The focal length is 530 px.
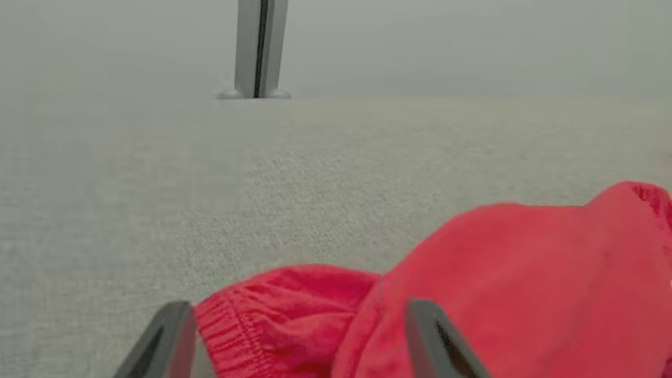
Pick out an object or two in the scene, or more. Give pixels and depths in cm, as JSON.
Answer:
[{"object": "garment", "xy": [538, 320], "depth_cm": 18.5}]

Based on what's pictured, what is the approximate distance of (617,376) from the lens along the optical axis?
0.180 meters

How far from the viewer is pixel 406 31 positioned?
0.840 metres

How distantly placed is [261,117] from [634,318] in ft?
0.961

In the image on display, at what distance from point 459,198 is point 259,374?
214 millimetres

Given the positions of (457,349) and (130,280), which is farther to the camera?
(130,280)

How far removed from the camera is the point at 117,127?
0.367 meters

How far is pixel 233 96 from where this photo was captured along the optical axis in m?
0.796

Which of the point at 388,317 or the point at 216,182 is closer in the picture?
the point at 388,317

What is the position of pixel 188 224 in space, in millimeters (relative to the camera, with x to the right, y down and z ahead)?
(-78, 19, 278)

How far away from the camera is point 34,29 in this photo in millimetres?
658

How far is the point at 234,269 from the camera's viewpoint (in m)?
0.254

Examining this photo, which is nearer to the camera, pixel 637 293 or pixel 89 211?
pixel 637 293

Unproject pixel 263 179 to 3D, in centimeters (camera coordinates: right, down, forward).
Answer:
(-4.5, -0.5, 33.1)

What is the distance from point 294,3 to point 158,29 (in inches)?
7.33

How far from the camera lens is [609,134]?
1.637 ft

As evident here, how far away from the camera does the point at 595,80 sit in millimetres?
1019

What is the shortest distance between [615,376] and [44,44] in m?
0.716
